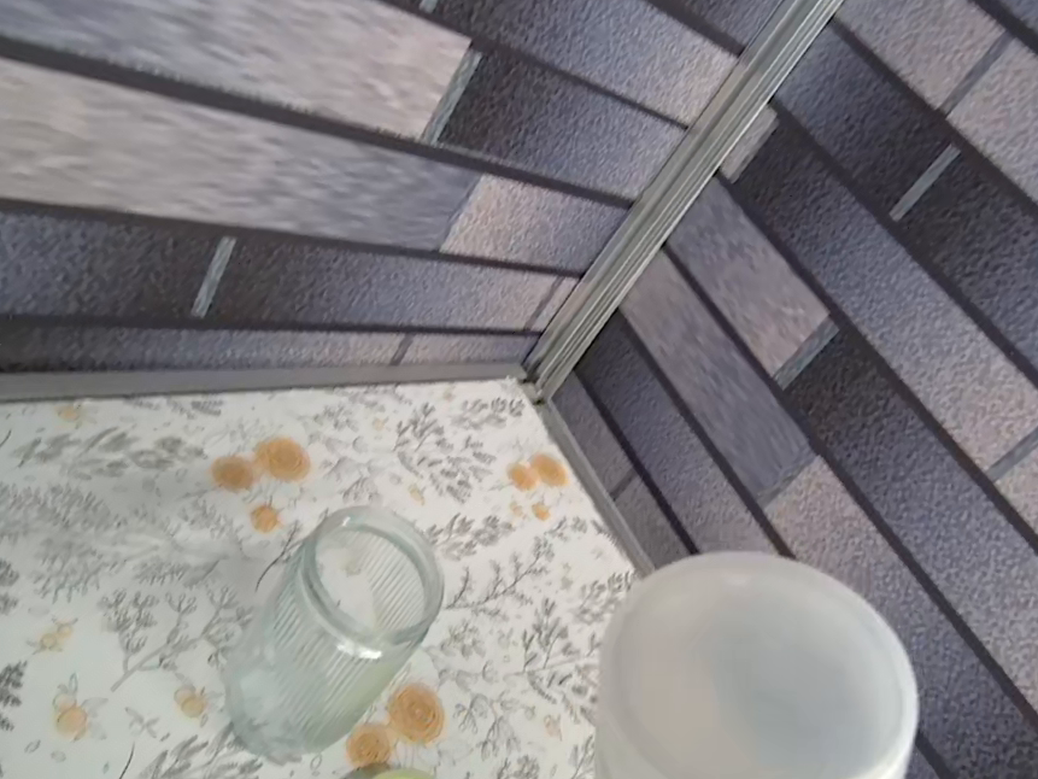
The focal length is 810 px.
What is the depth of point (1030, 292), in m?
0.64
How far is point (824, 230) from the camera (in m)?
0.75
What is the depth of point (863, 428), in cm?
73.1
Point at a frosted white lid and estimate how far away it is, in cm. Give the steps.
Pixel: (761, 689)
Edge pixels: (598, 708), (914, 734)
Apparent size = sqrt((914 - 598)^2 + (734 - 708)^2) = 317 px
Real size: about 5.1 cm
Depth = focal length * real size / apparent size = 810 * 5.1 / 317 = 13.0 cm
